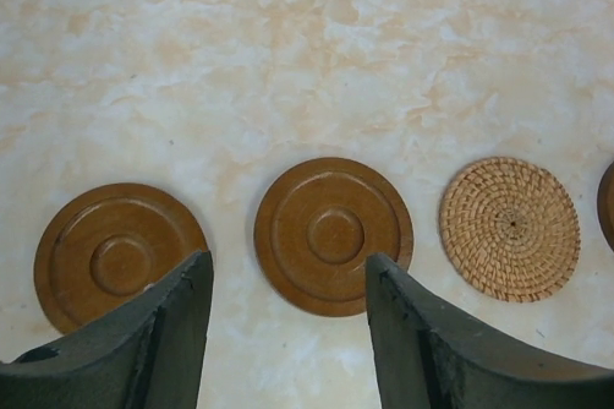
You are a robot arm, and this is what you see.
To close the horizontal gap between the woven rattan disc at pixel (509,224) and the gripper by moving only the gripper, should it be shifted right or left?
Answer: Right
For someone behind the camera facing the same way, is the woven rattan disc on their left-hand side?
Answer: No
